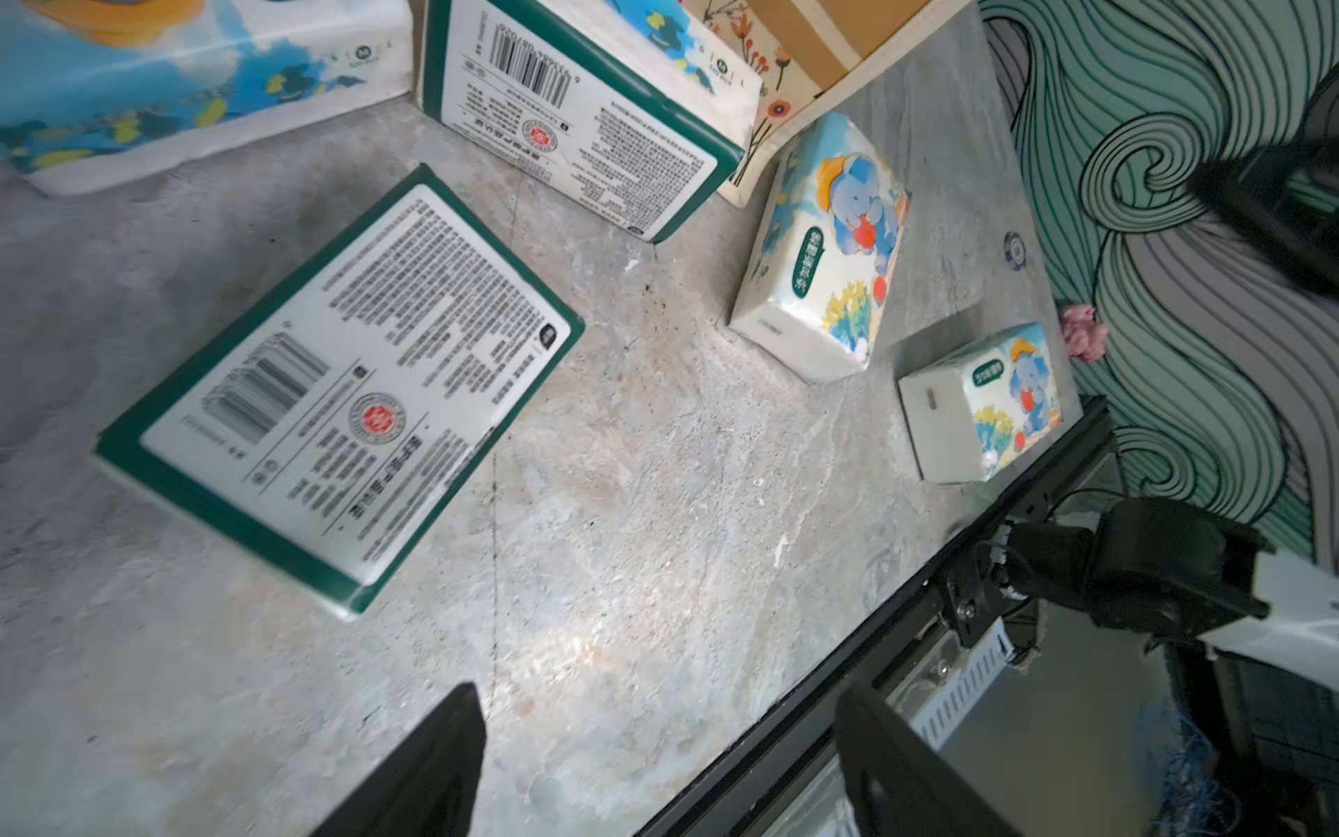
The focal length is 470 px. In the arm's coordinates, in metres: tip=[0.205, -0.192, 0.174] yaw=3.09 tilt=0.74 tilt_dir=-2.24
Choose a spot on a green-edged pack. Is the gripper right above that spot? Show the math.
Green-edged pack: at (341, 390)
Going straight down, the gripper lands at: (509, 567)
Error right in the picture ≈ -0.070 m
Error up in the picture ≈ 0.070 m
Picture right, in the arm's axes = (cos(yaw), sin(yaw)) = (cos(3.09), sin(3.09)) = (-0.999, 0.052)
Picture up, in the arm's axes = (-sin(yaw), cos(yaw)) = (-0.052, -0.999)
Move = error right * picture right + error up * picture up = -0.070 * (-0.999, 0.052) + 0.070 * (-0.052, -0.999) = (0.066, -0.074) m
New position = tip + move = (0.205, -0.192) + (0.066, -0.074) = (0.271, -0.266) m
Distance to move = sqrt(0.066^2 + (-0.074)^2) = 0.099 m
Lined up (within 0.02 m)? 0.099 >= 0.02, so no
